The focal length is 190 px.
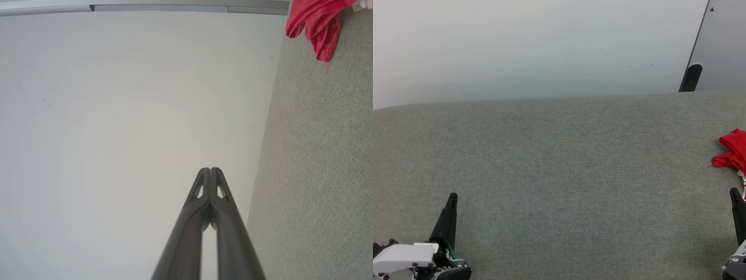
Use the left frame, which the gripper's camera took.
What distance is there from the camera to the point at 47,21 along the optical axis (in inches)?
20.38

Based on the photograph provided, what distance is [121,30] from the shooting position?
51.8 cm

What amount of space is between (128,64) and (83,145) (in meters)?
0.301

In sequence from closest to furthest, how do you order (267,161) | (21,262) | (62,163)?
(267,161), (62,163), (21,262)

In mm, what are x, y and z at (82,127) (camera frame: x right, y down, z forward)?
(-319, -36, 632)

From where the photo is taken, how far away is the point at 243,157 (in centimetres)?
62.0

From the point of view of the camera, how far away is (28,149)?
675 mm

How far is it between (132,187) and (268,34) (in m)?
0.639

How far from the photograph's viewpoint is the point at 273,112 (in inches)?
13.35

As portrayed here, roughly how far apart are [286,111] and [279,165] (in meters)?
0.088

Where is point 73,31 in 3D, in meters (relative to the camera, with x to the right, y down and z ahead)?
(-0.293, -0.282, 0.524)

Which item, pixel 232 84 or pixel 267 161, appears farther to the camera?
pixel 232 84

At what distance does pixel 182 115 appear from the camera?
0.595 metres

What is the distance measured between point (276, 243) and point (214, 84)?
42.5cm

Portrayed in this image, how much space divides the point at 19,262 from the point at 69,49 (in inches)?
35.79

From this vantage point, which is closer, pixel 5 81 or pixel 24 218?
pixel 5 81

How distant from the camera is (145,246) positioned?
0.783 meters

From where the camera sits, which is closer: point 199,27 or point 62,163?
point 199,27

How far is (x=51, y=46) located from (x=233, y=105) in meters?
0.526

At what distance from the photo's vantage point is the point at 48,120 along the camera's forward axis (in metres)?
0.631

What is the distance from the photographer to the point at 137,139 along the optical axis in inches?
24.97

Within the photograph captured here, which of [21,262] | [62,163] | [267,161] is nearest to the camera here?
[267,161]

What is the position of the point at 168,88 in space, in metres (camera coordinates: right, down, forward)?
(-0.052, -0.150, 0.572)
